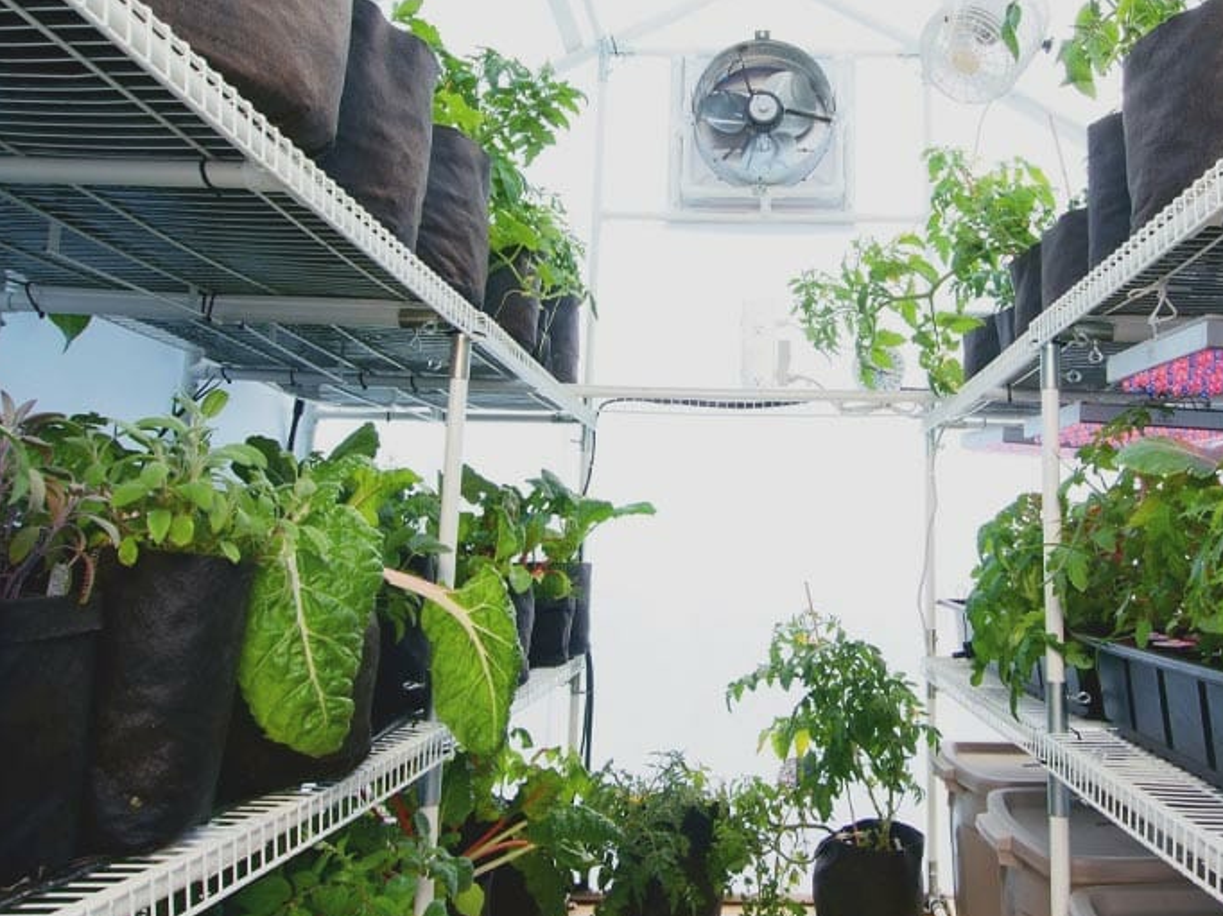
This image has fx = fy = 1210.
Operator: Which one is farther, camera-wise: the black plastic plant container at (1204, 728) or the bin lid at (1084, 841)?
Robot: The bin lid
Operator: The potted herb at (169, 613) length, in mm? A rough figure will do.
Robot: About 326 mm
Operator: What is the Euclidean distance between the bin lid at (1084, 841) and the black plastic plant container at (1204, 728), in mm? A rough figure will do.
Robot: About 497 mm
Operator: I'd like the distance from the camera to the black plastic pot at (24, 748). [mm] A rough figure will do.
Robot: About 777 mm
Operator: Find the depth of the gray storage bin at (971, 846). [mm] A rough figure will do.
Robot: About 2123 mm
